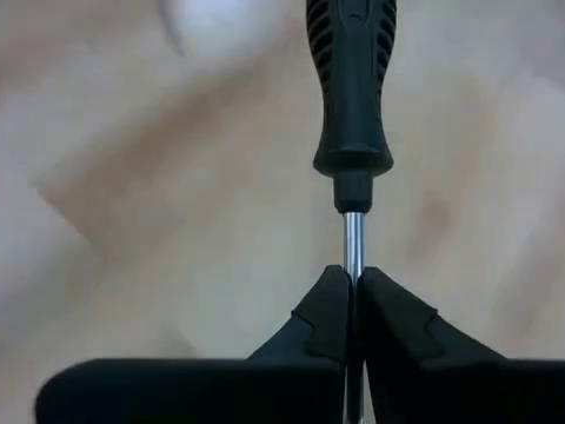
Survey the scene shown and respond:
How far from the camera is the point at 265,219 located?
0.535 ft

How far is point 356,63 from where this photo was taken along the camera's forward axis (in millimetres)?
97

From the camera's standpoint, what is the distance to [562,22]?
0.228 meters

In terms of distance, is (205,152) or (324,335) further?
(205,152)

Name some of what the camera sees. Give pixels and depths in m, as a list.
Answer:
- black-handled screwdriver (352, 87): 0.096 m

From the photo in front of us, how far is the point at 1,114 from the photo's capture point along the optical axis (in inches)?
8.38

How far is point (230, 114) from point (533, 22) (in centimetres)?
20.2

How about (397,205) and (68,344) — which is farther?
(397,205)

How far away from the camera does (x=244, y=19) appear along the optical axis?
0.822 feet

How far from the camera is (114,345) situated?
0.138 m

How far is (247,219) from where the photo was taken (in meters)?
0.164

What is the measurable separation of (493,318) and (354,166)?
0.085 metres

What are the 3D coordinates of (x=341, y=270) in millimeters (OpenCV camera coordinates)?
(16, 15, 98)

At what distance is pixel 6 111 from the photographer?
21.4 centimetres

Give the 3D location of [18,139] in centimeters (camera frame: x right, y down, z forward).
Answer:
(-13.2, -3.6, 20.1)

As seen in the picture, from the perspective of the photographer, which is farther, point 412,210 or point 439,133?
point 439,133

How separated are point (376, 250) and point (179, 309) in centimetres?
7.8

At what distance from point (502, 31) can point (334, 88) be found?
19.7cm
